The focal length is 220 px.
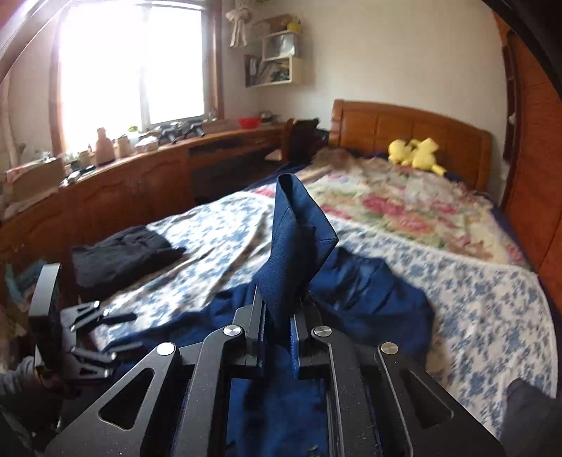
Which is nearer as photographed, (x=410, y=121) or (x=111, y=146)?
(x=111, y=146)

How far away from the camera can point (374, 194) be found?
1030 millimetres

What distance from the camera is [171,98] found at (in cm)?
141.6

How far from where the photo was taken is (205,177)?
60.65 inches

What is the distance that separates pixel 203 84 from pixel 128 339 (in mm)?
2068

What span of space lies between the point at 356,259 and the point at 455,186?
45.88 inches

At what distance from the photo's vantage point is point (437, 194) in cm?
104.3

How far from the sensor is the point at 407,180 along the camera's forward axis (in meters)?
1.197

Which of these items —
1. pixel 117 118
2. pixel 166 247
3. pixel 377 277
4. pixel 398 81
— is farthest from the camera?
pixel 398 81

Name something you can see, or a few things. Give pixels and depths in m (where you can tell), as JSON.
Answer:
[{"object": "long desk", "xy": [105, 183], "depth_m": 0.850}, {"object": "sleeve", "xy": [295, 246]}]

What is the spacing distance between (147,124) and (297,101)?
1445 mm

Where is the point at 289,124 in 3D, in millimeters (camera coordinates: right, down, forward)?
(90, -674, 1220)

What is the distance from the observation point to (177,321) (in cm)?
37.3

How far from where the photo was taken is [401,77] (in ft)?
4.021

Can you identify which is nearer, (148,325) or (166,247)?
(148,325)

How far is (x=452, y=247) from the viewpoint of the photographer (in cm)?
59.1

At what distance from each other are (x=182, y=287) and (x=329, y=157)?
54.57 inches

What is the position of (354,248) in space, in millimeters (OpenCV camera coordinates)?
(243, 48, 633)
